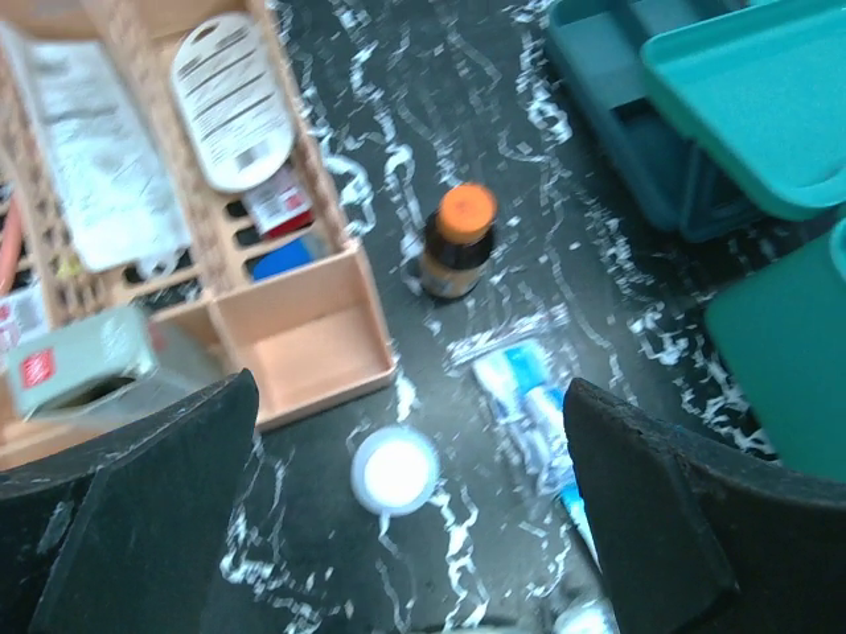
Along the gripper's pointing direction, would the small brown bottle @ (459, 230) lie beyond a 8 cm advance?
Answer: Yes.
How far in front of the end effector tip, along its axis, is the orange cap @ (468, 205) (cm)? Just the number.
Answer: 14.9
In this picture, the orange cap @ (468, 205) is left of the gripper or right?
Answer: right
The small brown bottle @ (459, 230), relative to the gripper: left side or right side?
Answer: right
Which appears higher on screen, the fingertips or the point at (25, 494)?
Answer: The fingertips.
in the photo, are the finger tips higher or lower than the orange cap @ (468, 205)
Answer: Lower.
